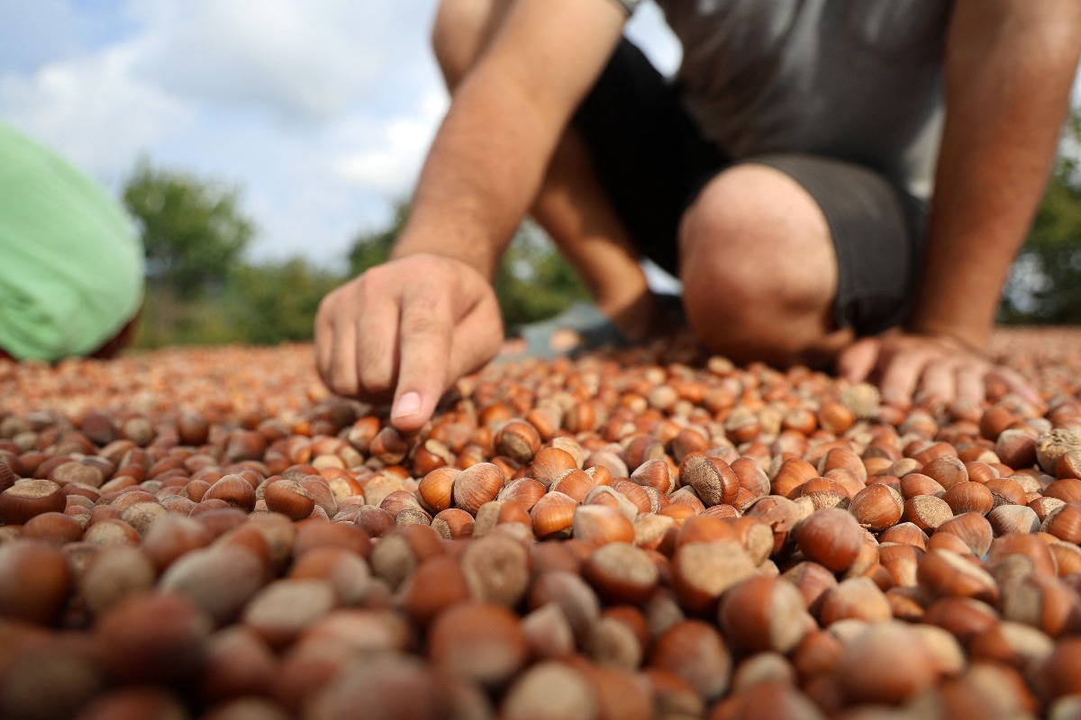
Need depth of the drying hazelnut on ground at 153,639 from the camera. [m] about 0.176 m
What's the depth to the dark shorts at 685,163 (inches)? about 24.7 in
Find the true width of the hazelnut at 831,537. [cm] about 1.7 cm
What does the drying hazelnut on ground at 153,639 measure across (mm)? about 18 mm
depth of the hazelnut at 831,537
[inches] about 9.0 in
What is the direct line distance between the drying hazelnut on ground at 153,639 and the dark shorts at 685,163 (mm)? about 524 mm
